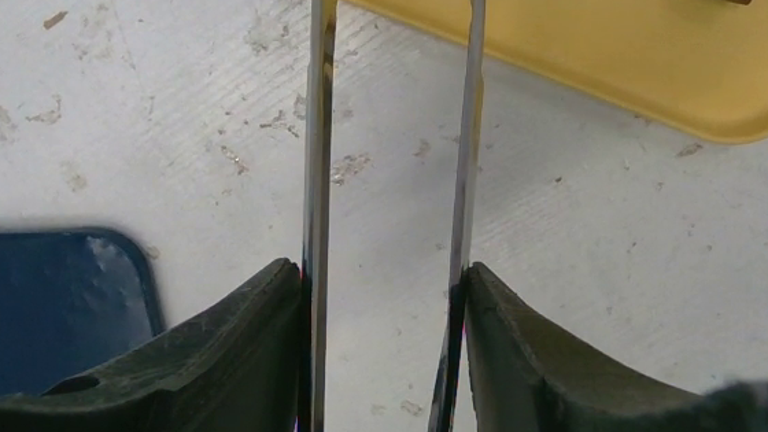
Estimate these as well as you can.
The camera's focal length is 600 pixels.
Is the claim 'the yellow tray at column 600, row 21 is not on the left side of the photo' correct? yes
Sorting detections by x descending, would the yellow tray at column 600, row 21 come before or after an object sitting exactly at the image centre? before
